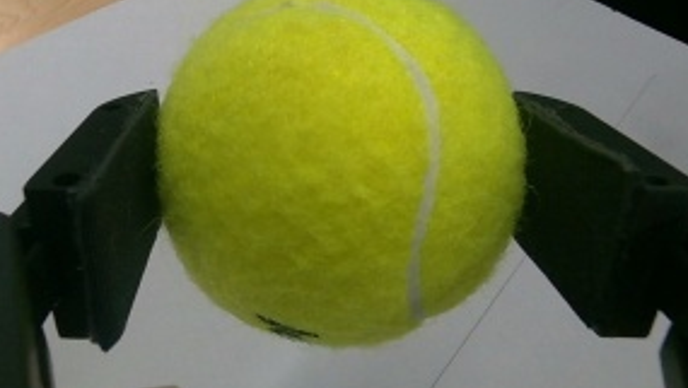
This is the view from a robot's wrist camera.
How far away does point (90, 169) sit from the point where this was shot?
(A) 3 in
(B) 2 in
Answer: (A) 3 in
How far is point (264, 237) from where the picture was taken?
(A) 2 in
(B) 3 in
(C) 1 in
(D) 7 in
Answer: (B) 3 in
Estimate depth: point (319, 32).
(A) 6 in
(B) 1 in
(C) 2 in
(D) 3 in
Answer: (D) 3 in
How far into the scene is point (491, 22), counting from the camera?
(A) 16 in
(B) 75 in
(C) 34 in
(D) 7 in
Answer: (A) 16 in
